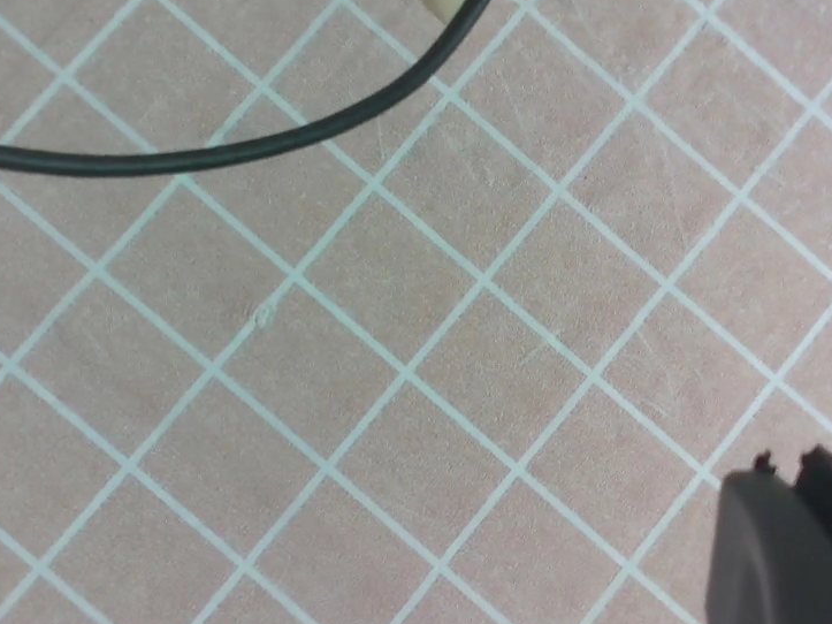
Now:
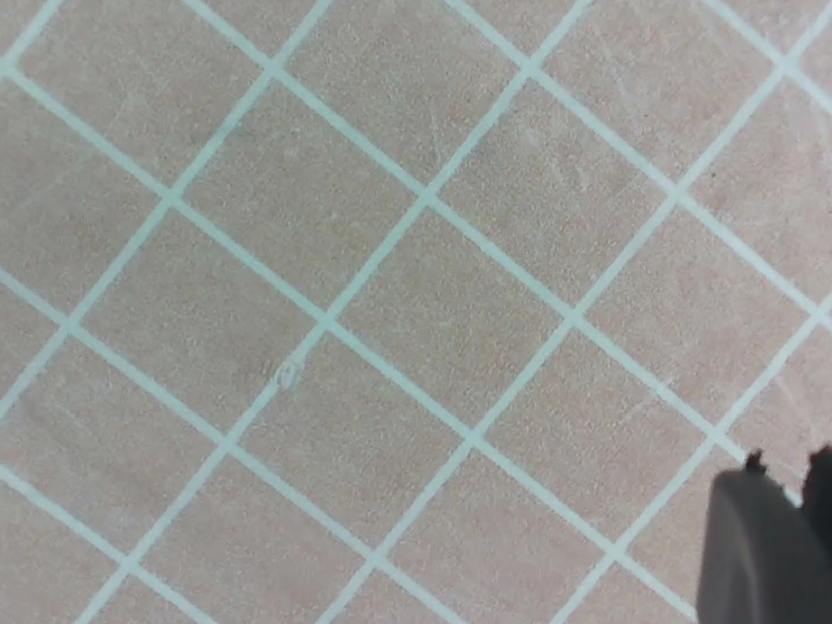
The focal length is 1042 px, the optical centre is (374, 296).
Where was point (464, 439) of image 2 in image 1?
[399, 372]
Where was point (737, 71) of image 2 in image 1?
[599, 104]
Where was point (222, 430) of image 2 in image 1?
[210, 357]
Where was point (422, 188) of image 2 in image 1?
[370, 177]
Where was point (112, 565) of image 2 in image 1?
[115, 466]
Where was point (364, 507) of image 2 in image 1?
[319, 425]
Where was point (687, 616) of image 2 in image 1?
[576, 525]
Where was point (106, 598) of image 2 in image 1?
[108, 493]
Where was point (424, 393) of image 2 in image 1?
[368, 334]
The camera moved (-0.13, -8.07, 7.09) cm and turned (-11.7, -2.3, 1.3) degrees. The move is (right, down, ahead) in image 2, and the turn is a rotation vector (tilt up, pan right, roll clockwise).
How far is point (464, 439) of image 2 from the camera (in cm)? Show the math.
In image 1: (399, 372)
Lens distortion: small
Without the rotation = (399, 372) rotated by (11.7, 2.3, -1.3) degrees = (441, 157)
Shift in y = 157 − 439 = -282 px
Pixels from centre = 157 − 296 = -139 px
Depth = (focal length × move down − pixels from centre × move ahead) / shift = (1042 × (-8.07) − (-139) × 7.09) / (-282) = (-8408.94 − (-985.51)) / (-282) = -7423.43 / (-282) = 26.3 cm
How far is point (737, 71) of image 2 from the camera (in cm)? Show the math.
In image 1: (599, 104)
Lens distortion: small
Without the rotation = (599, 104) rotated by (11.7, 2.3, -1.3) degrees = (652, -137)
Shift in y = -137 − 71 = -208 px
Pixels from centre = -137 − 296 = -433 px
Depth = (focal length × move down − pixels from centre × move ahead) / shift = (1042 × (-8.07) − (-433) × 7.09) / (-208) = (-8408.94 − (-3069.97)) / (-208) = -5338.97 / (-208) = 25.7 cm
